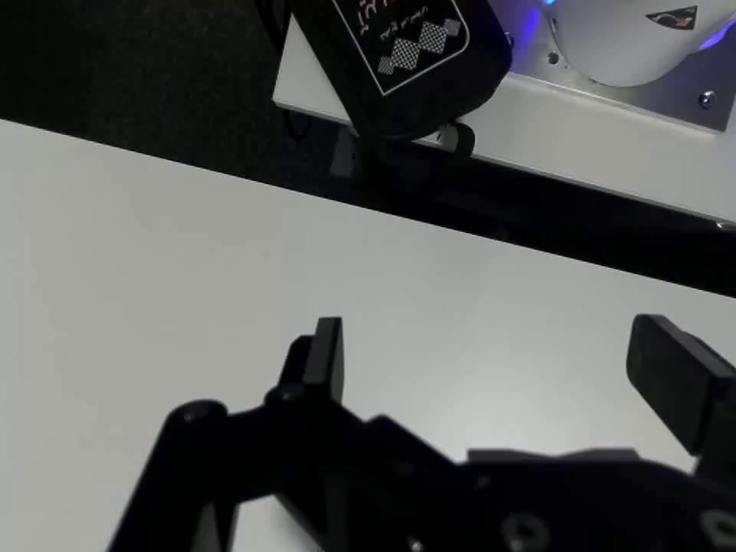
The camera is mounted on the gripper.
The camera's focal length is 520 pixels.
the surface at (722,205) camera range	51.3 cm
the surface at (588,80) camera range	49.6 cm
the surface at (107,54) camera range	135.8 cm
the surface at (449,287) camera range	53.3 cm
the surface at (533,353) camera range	53.6 cm
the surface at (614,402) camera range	53.9 cm
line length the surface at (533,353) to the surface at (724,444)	46.1 cm
